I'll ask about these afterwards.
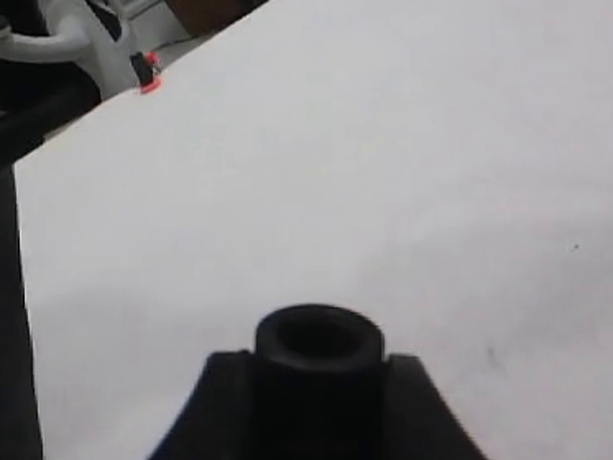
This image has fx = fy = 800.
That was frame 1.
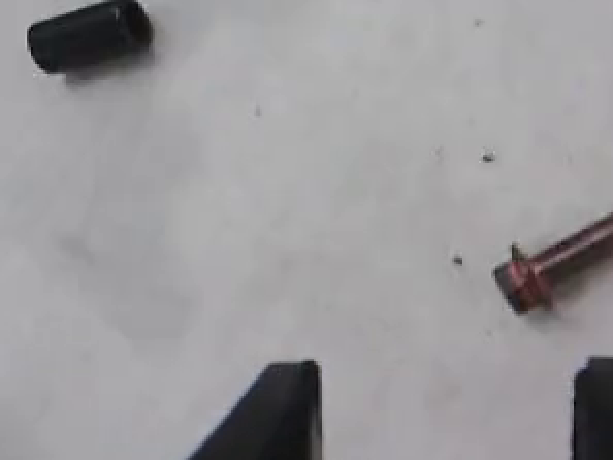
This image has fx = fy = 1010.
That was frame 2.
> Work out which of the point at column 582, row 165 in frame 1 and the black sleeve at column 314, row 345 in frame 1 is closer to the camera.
black sleeve at column 314, row 345 in frame 1
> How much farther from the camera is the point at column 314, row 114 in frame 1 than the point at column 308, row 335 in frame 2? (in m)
0.222
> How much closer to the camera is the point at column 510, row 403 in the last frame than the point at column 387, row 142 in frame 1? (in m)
0.193
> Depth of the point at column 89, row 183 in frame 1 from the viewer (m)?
0.593
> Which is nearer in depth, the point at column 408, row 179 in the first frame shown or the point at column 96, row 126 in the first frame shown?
point at column 408, row 179 in the first frame shown
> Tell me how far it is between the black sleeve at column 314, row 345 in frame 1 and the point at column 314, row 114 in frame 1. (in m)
0.414
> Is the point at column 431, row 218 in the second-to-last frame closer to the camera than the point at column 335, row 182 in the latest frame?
no
